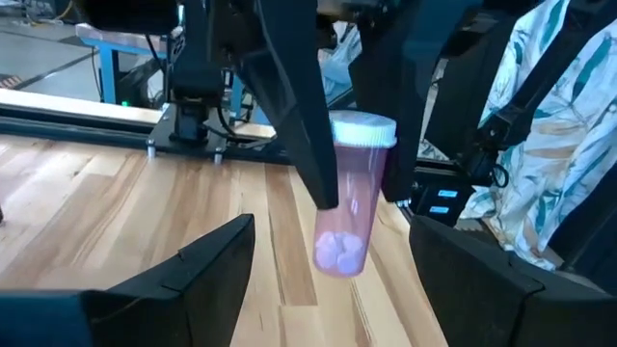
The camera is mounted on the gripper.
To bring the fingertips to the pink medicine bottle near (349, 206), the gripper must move 0.4 centimeters right, 0.7 centimeters up and 0.5 centimeters forward.
